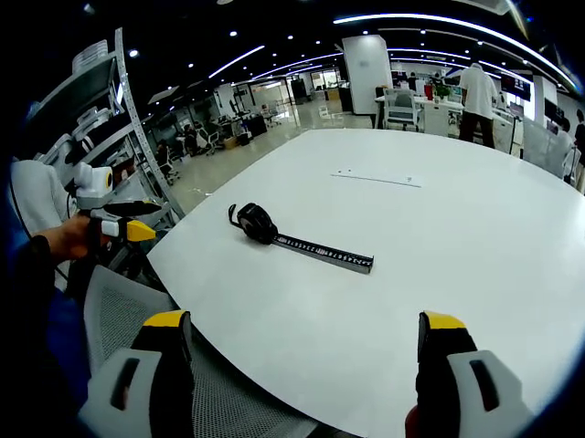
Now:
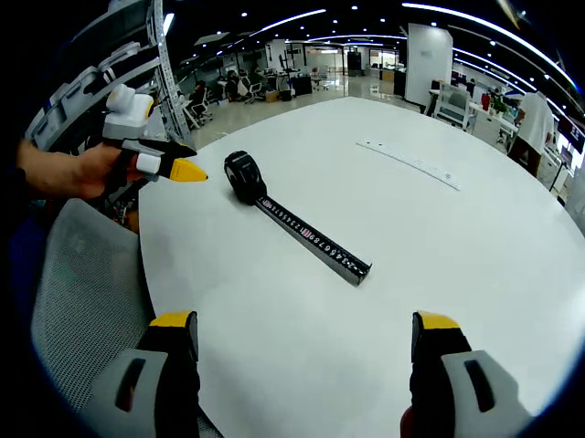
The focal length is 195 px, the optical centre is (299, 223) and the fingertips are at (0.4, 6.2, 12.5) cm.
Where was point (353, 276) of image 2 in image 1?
[364, 268]
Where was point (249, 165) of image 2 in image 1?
[262, 213]
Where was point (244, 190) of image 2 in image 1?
[261, 234]
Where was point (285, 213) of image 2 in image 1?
[299, 242]
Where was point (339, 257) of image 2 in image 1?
[350, 259]
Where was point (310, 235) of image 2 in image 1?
[324, 252]
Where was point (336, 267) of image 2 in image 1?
[350, 266]
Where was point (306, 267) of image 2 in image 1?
[329, 274]
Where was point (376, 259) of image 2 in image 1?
[375, 254]
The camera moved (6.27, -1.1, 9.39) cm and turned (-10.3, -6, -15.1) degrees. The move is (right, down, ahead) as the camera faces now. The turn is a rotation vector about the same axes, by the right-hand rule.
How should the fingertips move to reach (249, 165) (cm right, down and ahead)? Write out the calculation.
In image 1: (262, 213)
Lens distortion: small
Corrected for the turn = (262, 213) rotated by (10.3, 6, 15.1) degrees = (290, 171)
Parallax in x = 290 - 249 = 41 px
Pixels from centre = 290 - 299 = -9 px
Depth = (focal length * move right - pixels from centre * move ahead) / parallax = (195 * 6.27 - (-9) * 9.39) / 41 = (1222.65 - (-84.51)) / 41 = 1307.16 / 41 = 31.9 cm
Right of the camera ≈ -8.8 cm
Down from the camera ≈ -10.1 cm
From the fingertips = (right, down, depth) - fingertips = (-8.8, -10.1, 31.9) - (0.4, 6.2, 12.5) = (-9.2, -16.3, 19.4) cm
Would the fingertips close on that exact spot? no
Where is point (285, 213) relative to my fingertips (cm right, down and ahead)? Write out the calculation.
In image 1: (299, 242)
Lens distortion: small
Corrected for the turn = (299, 242) rotated by (10.3, 6, 15.1) degrees = (319, 209)
Parallax in x = 319 - 285 = 34 px
Pixels from centre = 319 - 299 = 20 px
Depth = (focal length * move right - pixels from centre * move ahead) / parallax = (195 * 6.27 - 20 * 9.39) / 34 = (1222.65 - 187.8) / 34 = 1034.85 / 34 = 30.4 cm
Right of the camera = (x - centre x) * depth / focal length = (285 - 299) * 30.4 / 195 = -2.2 cm
Down from the camera = (y - centre y) * depth / focal length = (213 - 223) * 30.4 / 195 = -1.6 cm
From the fingertips = (right, down, depth) - fingertips = (-2.2, -1.6, 30.4) - (0.4, 6.2, 12.5) = (-2.6, -7.8, 17.9) cm
Would the fingertips close on that exact spot? no
